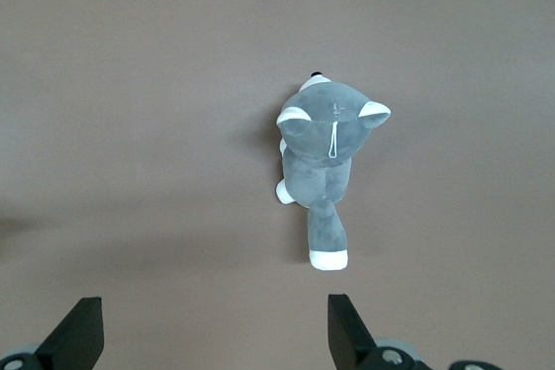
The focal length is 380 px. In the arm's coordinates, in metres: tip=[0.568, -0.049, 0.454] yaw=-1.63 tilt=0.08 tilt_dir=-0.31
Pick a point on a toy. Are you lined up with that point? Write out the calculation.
Toy: at (327, 120)
Where the gripper would land: (226, 187)
Error right in the image ≈ 0.127 m
Error up in the image ≈ 0.097 m
Image right, in the arm's axes = (cos(yaw), sin(yaw)) = (cos(-1.63), sin(-1.63)) = (-0.059, -0.998)
Image up, in the arm's axes = (-sin(yaw), cos(yaw)) = (0.998, -0.059)
Move = error right × image right + error up × image up = 0.127 × (-0.059, -0.998) + 0.097 × (0.998, -0.059) = (0.089, -0.132) m
New position = tip + move = (0.568, -0.049) + (0.089, -0.132) = (0.657, -0.181) m
Distance to move = √(0.089² + (-0.132)²) = 0.159 m
Lined up (within 0.02 m)? 0.159 ≥ 0.02, so no
